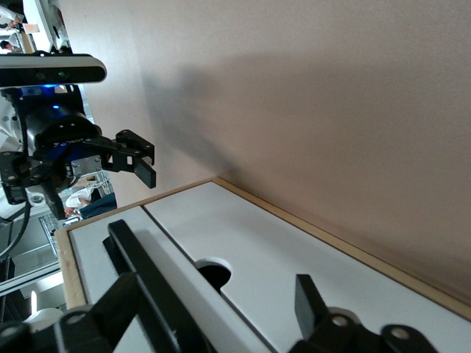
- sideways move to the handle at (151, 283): left by 4.1 cm
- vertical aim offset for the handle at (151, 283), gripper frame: down by 0.4 cm
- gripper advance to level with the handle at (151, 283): 0.6 cm
